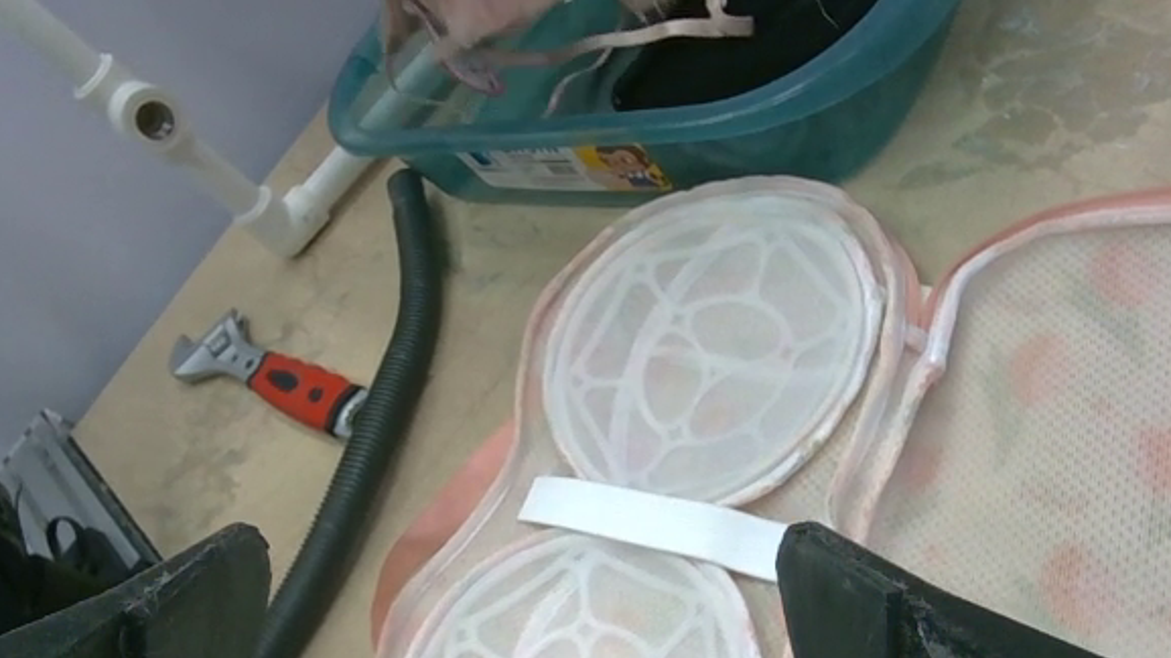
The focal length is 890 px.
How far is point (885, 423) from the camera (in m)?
0.320
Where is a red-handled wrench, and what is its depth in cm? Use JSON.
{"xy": [309, 392], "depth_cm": 52.9}
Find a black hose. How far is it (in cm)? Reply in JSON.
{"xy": [327, 555], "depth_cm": 44.5}
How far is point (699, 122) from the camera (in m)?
0.351
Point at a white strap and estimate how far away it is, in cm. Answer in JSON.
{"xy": [684, 527], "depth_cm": 34.6}
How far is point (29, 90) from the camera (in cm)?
65.3
